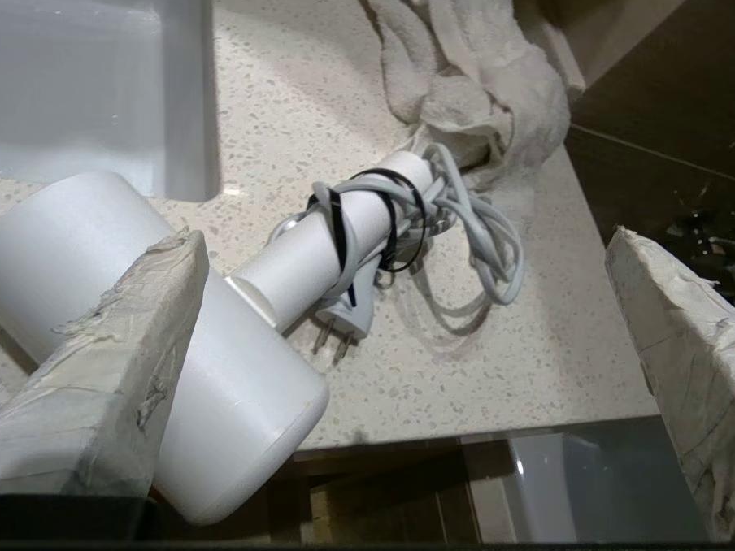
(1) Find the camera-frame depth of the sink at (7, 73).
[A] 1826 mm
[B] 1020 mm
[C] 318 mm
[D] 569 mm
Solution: C
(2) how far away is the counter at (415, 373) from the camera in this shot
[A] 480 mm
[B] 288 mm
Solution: B
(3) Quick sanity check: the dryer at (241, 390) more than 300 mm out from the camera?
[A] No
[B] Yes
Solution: A
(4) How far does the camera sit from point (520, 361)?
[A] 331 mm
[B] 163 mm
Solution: A
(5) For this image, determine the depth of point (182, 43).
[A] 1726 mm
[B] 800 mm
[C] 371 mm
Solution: C
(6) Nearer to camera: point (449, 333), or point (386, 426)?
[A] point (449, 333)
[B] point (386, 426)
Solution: B
